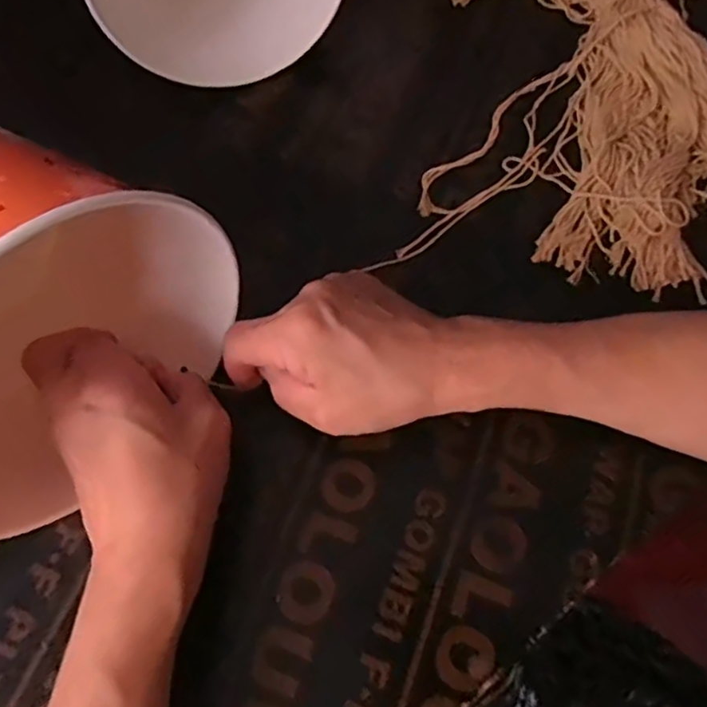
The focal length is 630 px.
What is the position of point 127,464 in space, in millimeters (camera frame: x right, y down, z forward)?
(-95, 46, 280)

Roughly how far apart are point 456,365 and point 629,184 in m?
0.204

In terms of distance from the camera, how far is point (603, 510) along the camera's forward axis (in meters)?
0.327

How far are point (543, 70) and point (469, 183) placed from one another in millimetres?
118

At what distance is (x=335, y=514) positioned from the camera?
33.1 cm

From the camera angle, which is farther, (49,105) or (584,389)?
(49,105)

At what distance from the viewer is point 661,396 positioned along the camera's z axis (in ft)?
0.954

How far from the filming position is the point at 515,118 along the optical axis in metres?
0.431

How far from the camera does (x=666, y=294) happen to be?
1.216 ft

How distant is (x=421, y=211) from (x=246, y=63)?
11.11 inches

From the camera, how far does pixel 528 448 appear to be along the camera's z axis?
34.3 centimetres

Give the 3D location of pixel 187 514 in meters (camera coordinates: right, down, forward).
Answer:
(-0.070, 0.068, 0.282)

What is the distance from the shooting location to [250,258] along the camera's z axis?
18.17 inches

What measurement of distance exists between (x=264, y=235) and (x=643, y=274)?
258mm

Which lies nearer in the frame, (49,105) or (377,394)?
(377,394)

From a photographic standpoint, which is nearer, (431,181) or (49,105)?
(431,181)

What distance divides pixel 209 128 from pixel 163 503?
0.272 meters

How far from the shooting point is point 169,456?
0.284 m

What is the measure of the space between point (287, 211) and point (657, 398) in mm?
272

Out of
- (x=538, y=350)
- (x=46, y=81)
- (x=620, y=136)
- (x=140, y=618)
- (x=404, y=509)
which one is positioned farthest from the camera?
(x=46, y=81)

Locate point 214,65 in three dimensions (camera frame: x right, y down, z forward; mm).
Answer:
(-124, -260, 561)

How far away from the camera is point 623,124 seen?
1.354 ft

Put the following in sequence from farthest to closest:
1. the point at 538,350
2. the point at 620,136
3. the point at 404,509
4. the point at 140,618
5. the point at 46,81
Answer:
the point at 46,81
the point at 620,136
the point at 404,509
the point at 538,350
the point at 140,618
